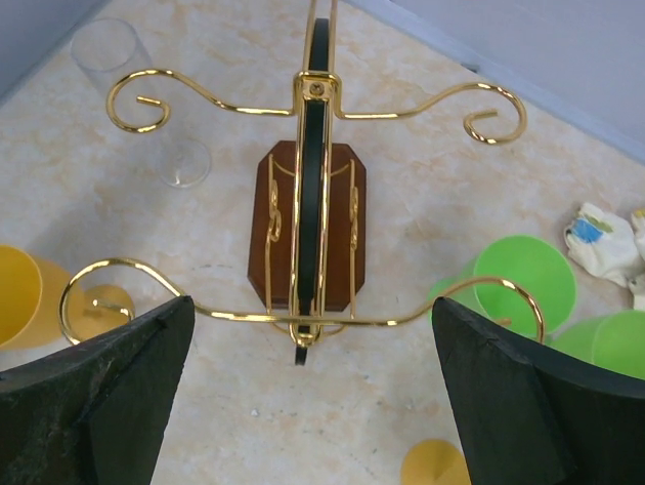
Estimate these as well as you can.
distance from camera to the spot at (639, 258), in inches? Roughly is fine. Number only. 18
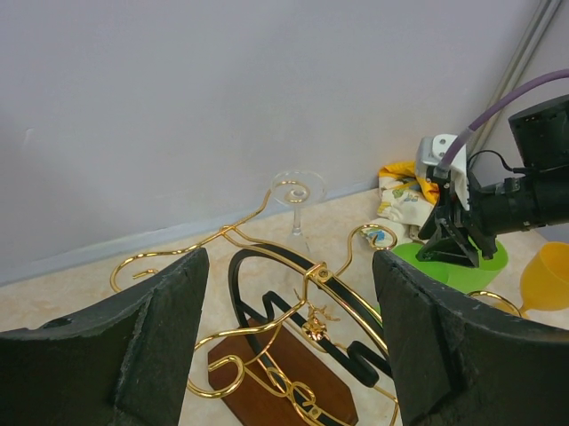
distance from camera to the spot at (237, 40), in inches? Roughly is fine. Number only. 20
